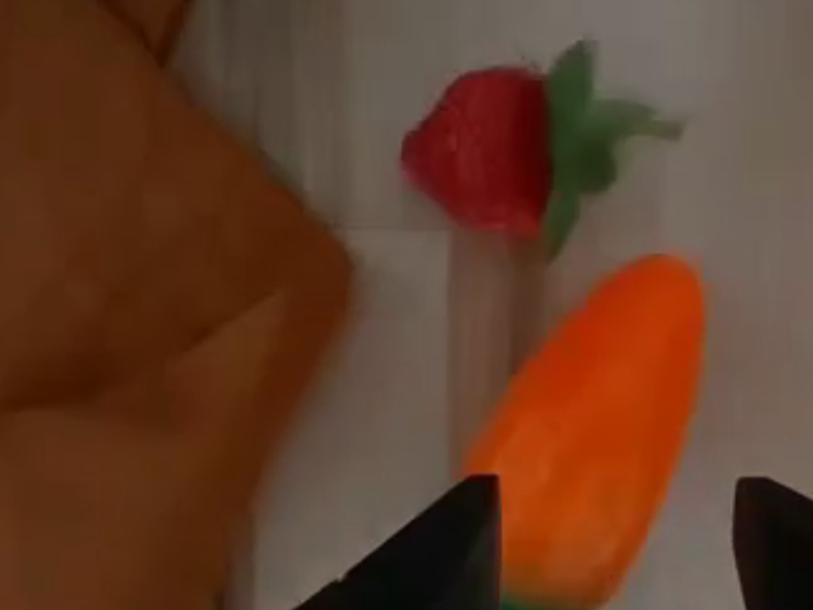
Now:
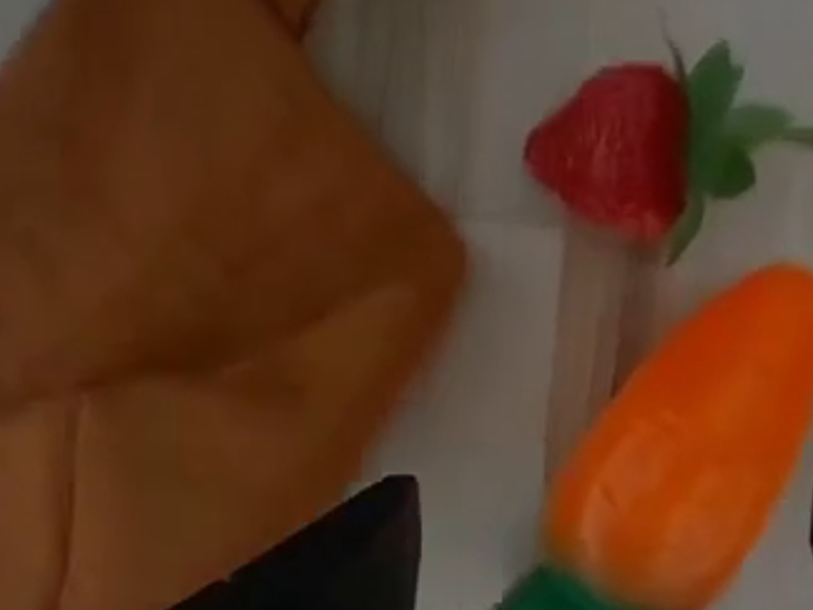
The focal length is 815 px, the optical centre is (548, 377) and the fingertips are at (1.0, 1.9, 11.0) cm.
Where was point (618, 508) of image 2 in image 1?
[513, 505]
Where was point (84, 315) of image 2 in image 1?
out of view
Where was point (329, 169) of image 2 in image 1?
[205, 192]
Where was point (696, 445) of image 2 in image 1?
[583, 440]
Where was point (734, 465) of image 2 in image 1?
[621, 457]
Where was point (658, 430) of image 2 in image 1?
[545, 427]
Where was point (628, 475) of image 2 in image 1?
[519, 473]
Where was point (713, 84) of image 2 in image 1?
[570, 84]
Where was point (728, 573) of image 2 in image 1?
[624, 565]
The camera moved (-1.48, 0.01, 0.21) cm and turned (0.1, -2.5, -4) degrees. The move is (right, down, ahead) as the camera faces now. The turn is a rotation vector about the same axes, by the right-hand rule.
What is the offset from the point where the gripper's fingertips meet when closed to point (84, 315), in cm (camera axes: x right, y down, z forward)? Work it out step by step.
In image 1: out of view, so can't triangulate
Depth: about 16.6 cm
Right of the camera = (x - centre x) * depth / focal length = (84 - 548) * 16.6 / 815 = -9.5 cm
Down from the camera = (y - centre y) * depth / focal length = (315 - 377) * 16.6 / 815 = -1.3 cm
Offset = (right, down, depth) - fingertips = (-9.5, -1.3, 16.6) - (1.0, 1.9, 11.0) = (-10.5, -3.2, 5.6) cm
Between the fingers? no
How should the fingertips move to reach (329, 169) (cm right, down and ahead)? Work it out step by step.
In image 1: (205, 192)
Lens distortion: small
Corrected for the turn = (205, 192) rotated by (-0.1, 2.5, 4) degrees = (260, 175)
Disparity in x = 260 - 329 = -69 px
Pixels from centre = 260 - 548 = -288 px
Depth = (focal length * move right - pixels from centre * move ahead) / disparity = (815 * (-1.48) - (-288) * 0.21) / (-69) = (-1206.2 - (-60.48)) / (-69) = -1145.72 / (-69) = 16.6 cm
Right of the camera = (x - centre x) * depth / focal length = (329 - 548) * 16.6 / 815 = -4.5 cm
Down from the camera = (y - centre y) * depth / focal length = (169 - 377) * 16.6 / 815 = -4.2 cm
Offset = (right, down, depth) - fingertips = (-4.5, -4.2, 16.6) - (1.0, 1.9, 11.0) = (-5.5, -6.1, 5.6) cm
Between the fingers? no
